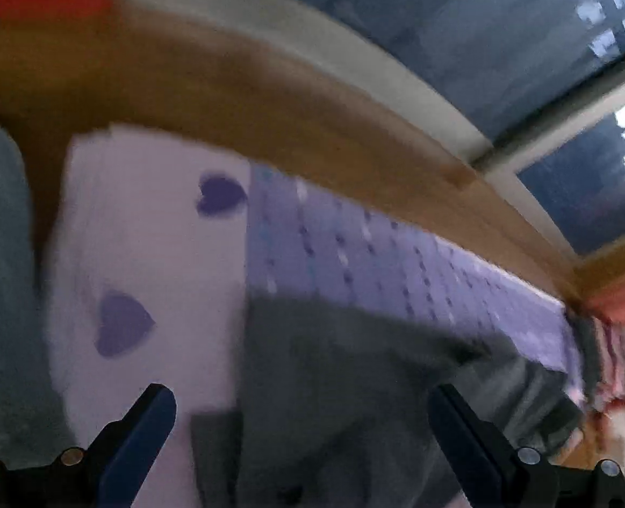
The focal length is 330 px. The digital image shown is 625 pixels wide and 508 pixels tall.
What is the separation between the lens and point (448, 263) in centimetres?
42.2

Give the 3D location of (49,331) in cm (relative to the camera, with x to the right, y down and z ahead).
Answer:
(-15.6, 4.1, 14.6)

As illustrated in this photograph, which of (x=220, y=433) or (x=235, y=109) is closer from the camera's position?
(x=220, y=433)

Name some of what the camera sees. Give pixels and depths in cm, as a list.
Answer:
- wooden sill (249, 109): 27.4 cm
- dark grey garment (357, 416): 23.1 cm

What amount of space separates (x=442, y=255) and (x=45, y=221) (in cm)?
42.8

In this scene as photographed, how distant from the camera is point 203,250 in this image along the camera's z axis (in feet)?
0.76

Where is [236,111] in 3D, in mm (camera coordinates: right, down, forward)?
(-66, -127, 269)

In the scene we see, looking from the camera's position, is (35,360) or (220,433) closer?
(35,360)

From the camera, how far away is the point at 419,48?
34.8 cm

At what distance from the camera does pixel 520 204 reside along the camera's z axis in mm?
586

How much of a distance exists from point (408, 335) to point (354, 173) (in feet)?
0.59

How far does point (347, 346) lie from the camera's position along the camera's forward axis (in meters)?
0.27

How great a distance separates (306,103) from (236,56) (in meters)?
0.08

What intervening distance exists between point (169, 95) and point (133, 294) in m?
0.17

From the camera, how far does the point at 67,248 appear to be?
0.562ft

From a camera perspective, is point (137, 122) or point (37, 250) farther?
point (137, 122)

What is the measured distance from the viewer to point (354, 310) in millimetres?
290

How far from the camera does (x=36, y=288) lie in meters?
0.14
